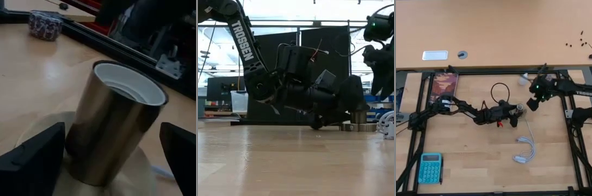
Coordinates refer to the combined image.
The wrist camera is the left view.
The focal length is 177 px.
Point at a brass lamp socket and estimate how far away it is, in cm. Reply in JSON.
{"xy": [111, 131], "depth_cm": 9.3}
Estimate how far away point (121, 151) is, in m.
0.100
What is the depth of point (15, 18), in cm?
35.8
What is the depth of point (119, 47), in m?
0.416
